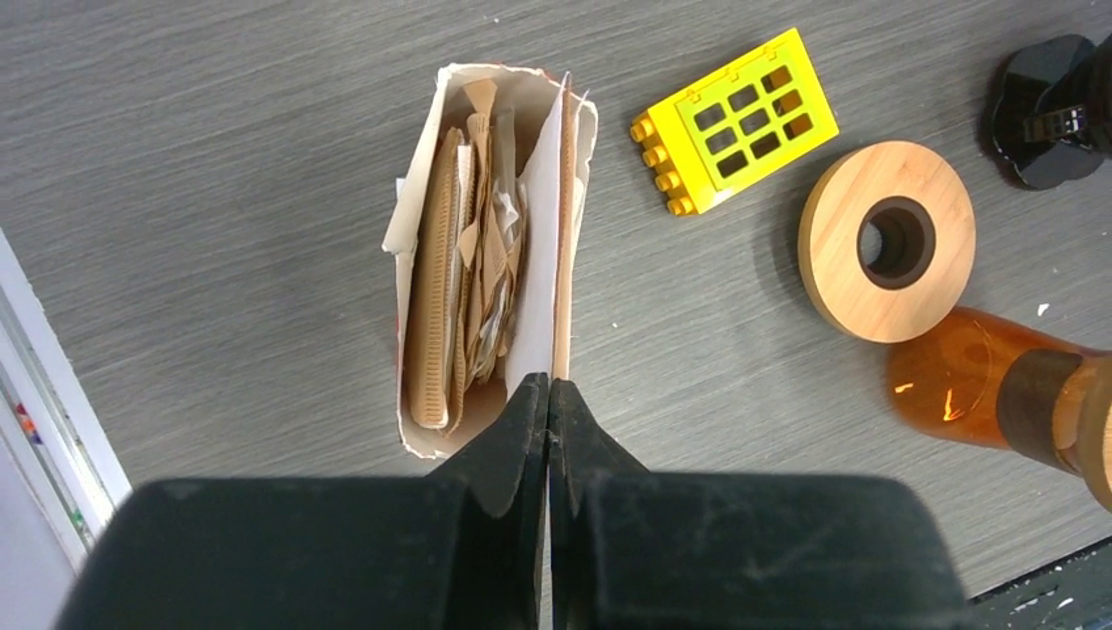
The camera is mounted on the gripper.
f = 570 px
How wide does the yellow grid block measure?
(A) 0.036 meters
(B) 0.020 meters
(C) 0.064 meters
(C)
What's the real length of the yellow grid block, longest dimension?
(A) 0.052 meters
(B) 0.195 meters
(C) 0.101 meters
(C)
Quick one: depth of the yellow grid block?
(A) 0.203 meters
(B) 0.313 meters
(B)
